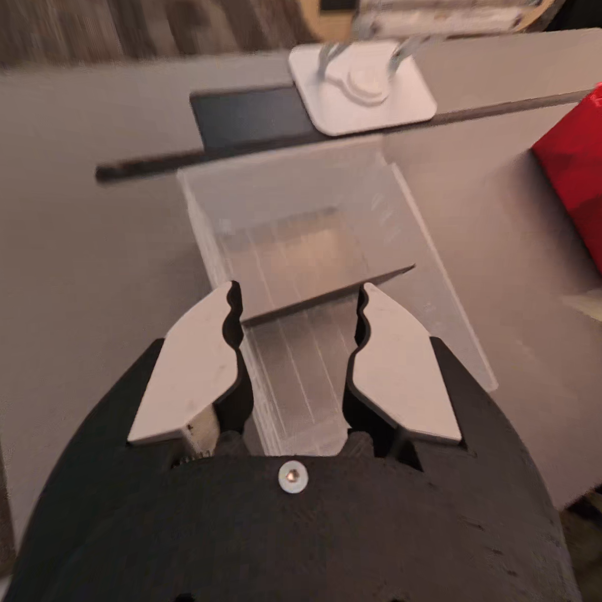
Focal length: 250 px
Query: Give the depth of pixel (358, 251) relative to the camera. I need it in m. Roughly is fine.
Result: Roughly 0.35 m.
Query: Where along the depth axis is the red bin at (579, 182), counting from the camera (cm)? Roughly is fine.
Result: About 40 cm.
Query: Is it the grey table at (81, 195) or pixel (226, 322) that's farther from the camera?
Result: The grey table at (81, 195), by depth.
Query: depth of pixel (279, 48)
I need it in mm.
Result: 1350 mm or so.
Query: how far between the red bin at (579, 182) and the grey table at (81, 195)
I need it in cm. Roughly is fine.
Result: It comes to 72 cm.
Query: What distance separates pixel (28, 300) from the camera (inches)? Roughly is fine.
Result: Around 11 in.
